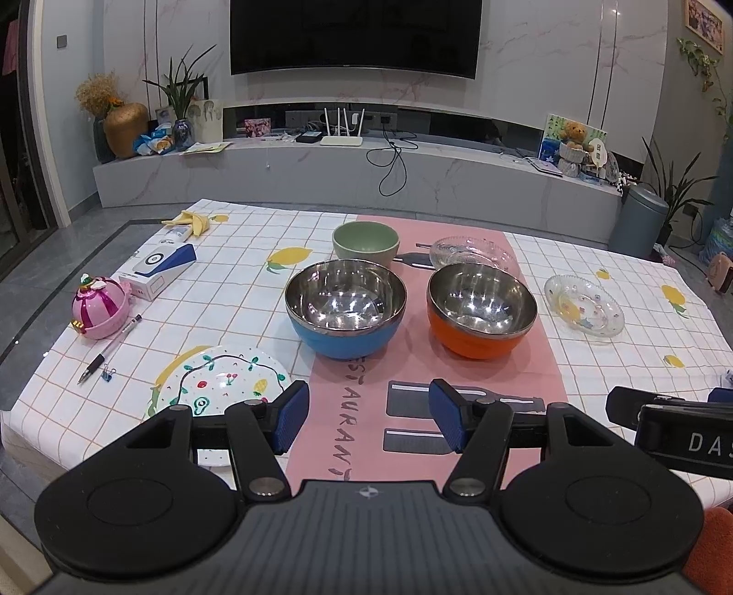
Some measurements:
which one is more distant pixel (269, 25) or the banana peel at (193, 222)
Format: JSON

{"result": "pixel (269, 25)"}

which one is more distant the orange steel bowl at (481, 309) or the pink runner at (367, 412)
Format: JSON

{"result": "orange steel bowl"}

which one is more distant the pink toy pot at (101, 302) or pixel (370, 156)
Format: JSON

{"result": "pixel (370, 156)"}

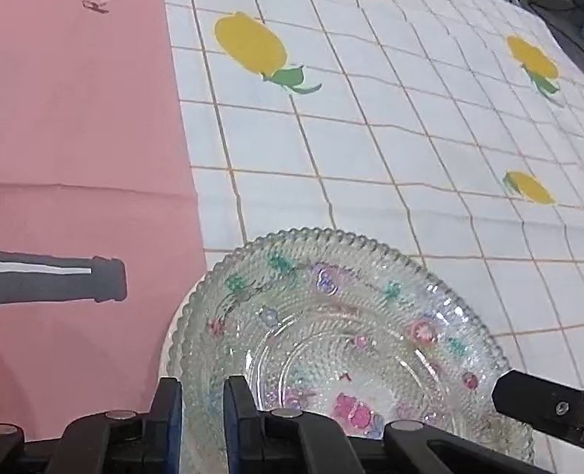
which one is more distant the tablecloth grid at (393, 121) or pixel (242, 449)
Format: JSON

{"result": "tablecloth grid at (393, 121)"}

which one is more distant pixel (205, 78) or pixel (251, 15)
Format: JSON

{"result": "pixel (251, 15)"}

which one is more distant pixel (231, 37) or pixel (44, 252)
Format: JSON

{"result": "pixel (231, 37)"}

